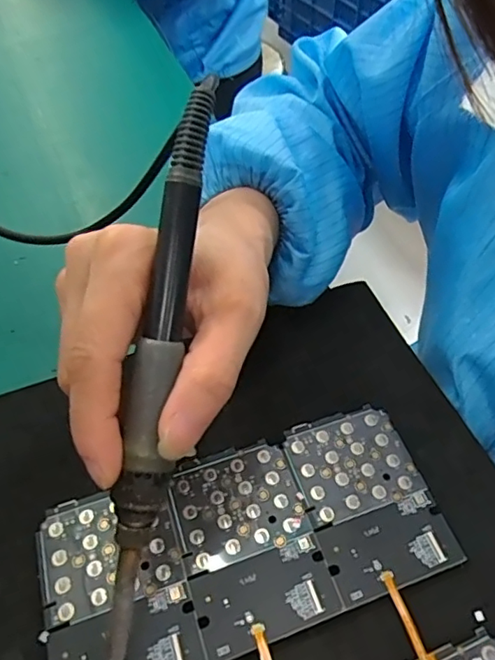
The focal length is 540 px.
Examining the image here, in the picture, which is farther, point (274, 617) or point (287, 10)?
point (287, 10)

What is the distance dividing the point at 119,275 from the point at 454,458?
17.8 centimetres

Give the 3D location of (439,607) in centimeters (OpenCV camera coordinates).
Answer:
(7.7, 11.1, 21.9)

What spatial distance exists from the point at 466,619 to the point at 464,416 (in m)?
0.092

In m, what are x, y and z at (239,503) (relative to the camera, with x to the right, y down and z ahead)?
(-0.003, 0.077, 0.242)

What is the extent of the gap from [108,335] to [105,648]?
0.122 meters

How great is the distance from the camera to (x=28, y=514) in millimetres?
248

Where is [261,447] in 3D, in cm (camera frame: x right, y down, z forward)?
(0.7, 5.5, 25.8)

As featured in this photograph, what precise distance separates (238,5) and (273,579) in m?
0.762

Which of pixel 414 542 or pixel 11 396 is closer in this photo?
pixel 414 542

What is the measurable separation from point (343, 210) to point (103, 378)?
0.179 meters

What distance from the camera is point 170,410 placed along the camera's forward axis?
0.182m

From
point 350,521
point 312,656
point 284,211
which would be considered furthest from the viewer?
point 284,211

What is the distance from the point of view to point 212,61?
770mm

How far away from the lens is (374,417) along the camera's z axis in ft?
0.871

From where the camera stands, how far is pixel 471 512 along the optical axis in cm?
23.9

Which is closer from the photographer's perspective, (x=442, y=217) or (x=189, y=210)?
(x=189, y=210)

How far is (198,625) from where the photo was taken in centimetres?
21.4

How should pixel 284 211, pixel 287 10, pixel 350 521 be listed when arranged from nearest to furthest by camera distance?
pixel 350 521 < pixel 284 211 < pixel 287 10

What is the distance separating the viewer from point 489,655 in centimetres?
20.5

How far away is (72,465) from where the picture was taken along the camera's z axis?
0.862 ft

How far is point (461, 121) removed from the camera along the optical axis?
9.83 inches

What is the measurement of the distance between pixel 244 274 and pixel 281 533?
11.2 cm
